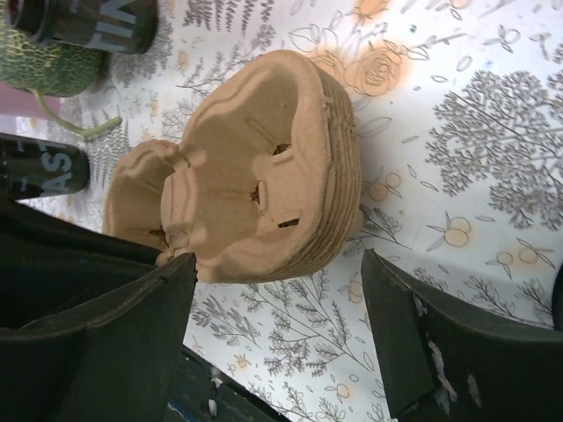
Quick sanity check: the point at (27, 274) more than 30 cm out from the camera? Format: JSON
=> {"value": false}
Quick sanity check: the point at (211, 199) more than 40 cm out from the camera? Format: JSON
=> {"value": false}
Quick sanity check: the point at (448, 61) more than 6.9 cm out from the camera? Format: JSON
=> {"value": true}
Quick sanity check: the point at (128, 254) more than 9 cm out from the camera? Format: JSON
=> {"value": true}
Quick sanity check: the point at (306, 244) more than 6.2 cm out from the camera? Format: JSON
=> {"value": true}
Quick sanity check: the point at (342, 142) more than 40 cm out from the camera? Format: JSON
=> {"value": false}
